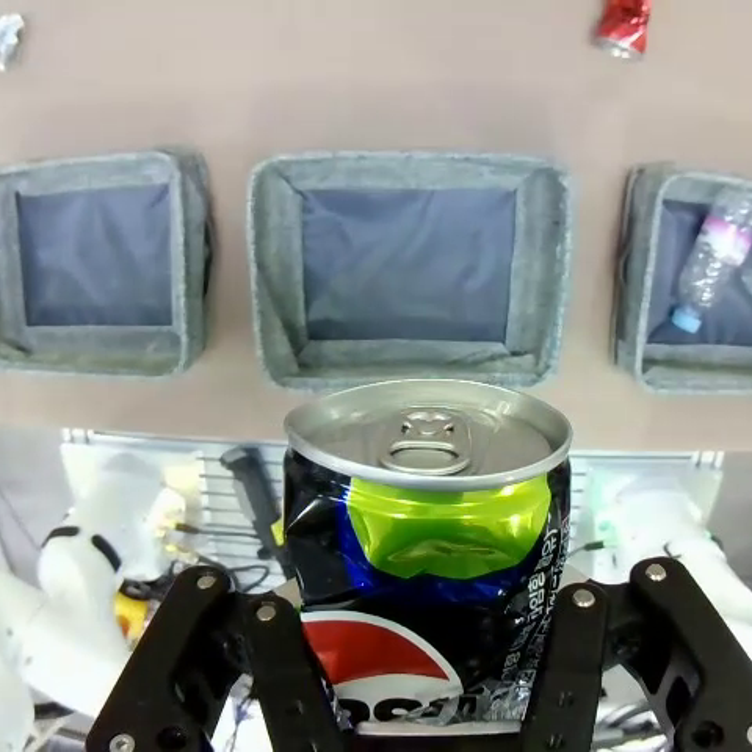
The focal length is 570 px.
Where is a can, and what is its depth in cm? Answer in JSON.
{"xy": [426, 494], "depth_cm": 10.5}
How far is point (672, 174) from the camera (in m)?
0.457
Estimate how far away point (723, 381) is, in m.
0.546
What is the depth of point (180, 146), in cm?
52.2
